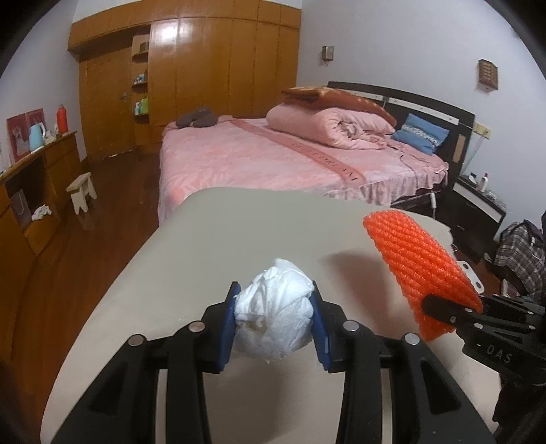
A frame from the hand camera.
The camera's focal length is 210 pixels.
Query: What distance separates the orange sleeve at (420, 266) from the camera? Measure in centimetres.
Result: Looks like 15.4 centimetres.
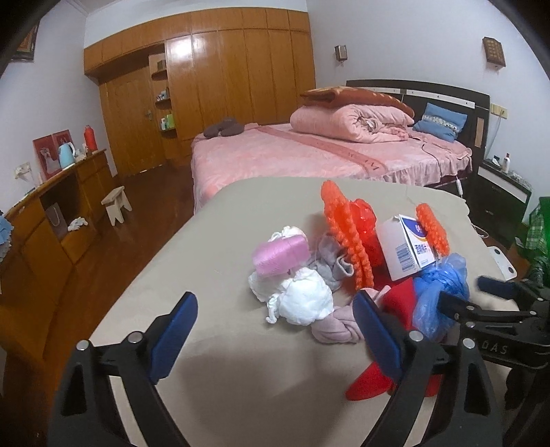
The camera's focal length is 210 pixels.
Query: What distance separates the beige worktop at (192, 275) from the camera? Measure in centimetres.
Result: Looks like 25.4 centimetres.
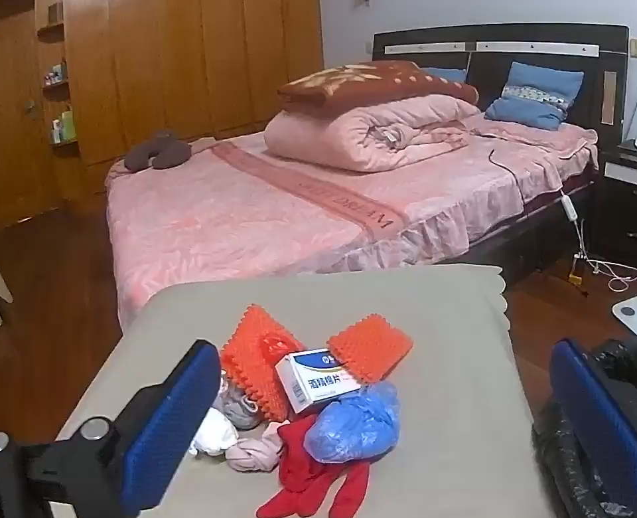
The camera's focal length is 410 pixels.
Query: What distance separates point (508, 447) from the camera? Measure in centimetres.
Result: Looks like 34.0 centimetres.
